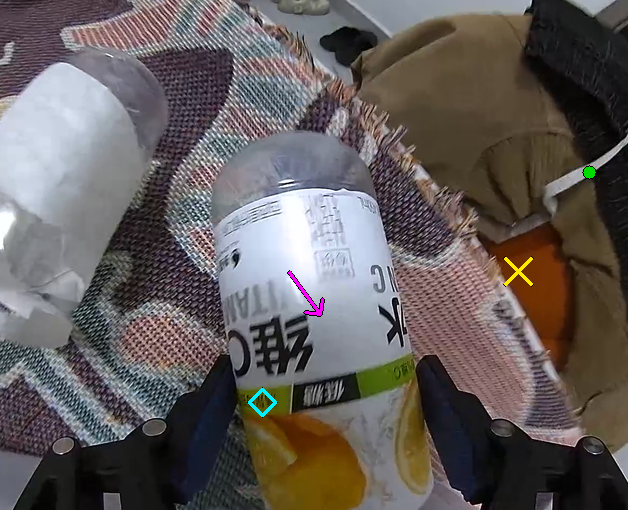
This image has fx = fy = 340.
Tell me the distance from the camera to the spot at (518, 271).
350 mm
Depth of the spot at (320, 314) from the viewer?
91 mm
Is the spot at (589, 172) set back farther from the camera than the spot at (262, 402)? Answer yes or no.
yes
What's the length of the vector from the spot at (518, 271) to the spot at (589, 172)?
158 mm
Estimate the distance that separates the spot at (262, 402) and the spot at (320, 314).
32 mm
